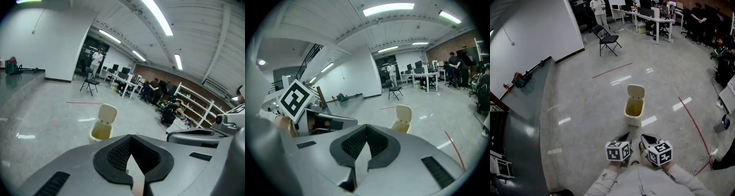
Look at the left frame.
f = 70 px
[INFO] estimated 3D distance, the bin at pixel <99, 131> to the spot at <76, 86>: 2.1 m.
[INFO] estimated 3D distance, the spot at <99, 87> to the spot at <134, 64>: 4.4 m.
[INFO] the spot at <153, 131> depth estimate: 1.5 m.
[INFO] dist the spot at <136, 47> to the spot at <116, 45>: 1.6 m.
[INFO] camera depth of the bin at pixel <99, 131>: 0.8 m.
